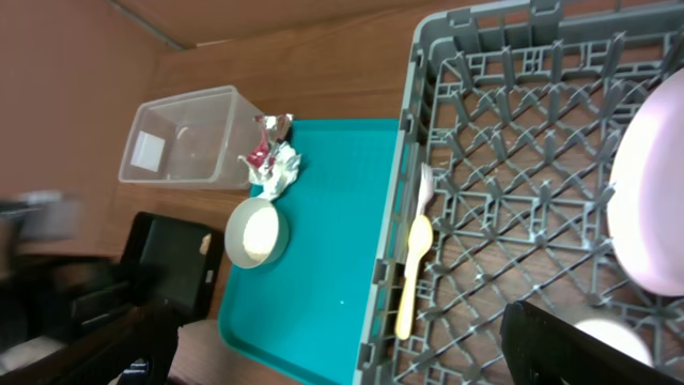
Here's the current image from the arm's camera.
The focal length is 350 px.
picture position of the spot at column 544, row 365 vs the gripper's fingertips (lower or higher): Lower.
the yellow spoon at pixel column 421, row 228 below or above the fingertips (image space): Above.
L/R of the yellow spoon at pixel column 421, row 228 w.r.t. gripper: Right.
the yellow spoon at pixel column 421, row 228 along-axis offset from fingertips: 30.5 centimetres.
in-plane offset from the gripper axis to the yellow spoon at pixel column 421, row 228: 10.2 centimetres right, then 15.2 centimetres down.
